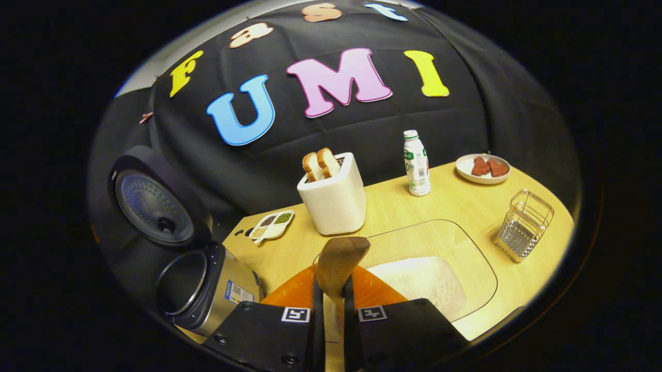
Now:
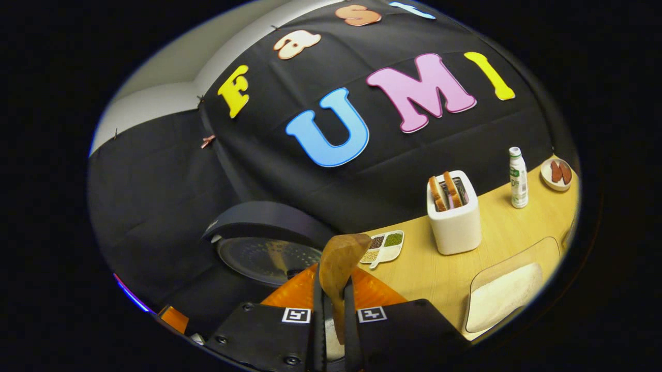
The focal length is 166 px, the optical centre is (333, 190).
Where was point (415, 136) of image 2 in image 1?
[317, 121]
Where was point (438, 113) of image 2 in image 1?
[346, 101]
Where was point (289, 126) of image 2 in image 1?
[210, 106]
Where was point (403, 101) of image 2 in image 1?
[313, 88]
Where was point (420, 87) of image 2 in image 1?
[335, 77]
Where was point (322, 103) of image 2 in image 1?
[242, 87]
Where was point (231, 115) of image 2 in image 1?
[170, 95]
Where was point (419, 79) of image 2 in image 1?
[336, 70]
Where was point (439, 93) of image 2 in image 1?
[352, 83]
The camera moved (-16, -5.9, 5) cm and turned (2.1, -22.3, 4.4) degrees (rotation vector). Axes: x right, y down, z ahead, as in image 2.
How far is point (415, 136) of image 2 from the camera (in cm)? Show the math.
In image 1: (317, 121)
Lens distortion: too large to triangulate
Depth by eye ≈ 54.7 cm
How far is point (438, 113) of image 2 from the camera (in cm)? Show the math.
In image 1: (346, 101)
Lens distortion: too large to triangulate
Depth by eye ≈ 47.4 cm
